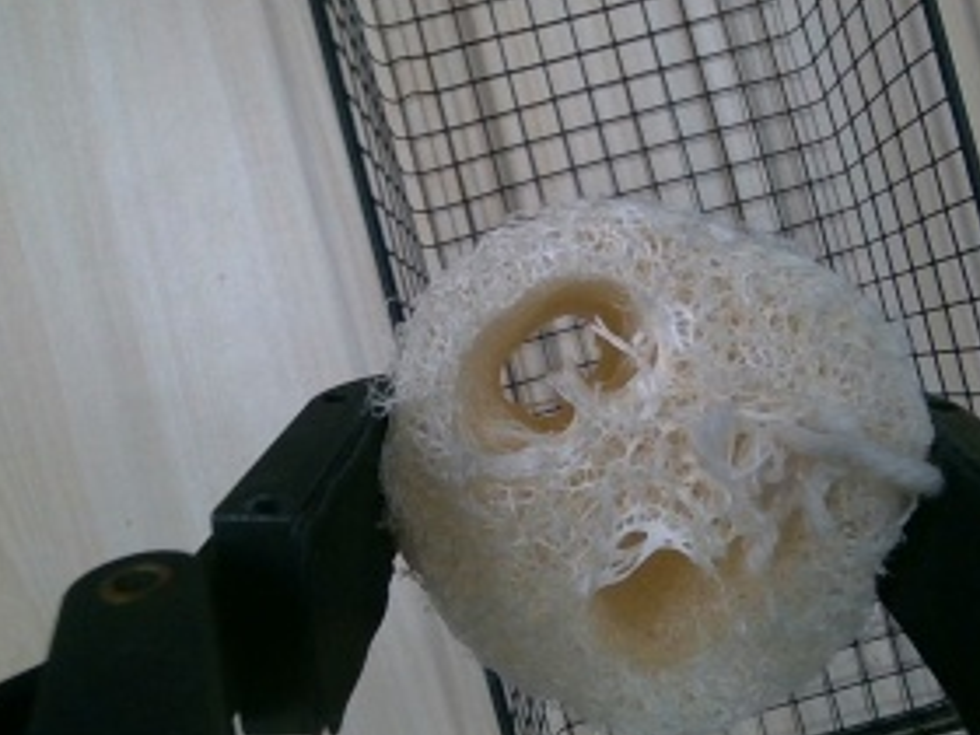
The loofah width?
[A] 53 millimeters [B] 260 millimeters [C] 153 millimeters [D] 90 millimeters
[A]
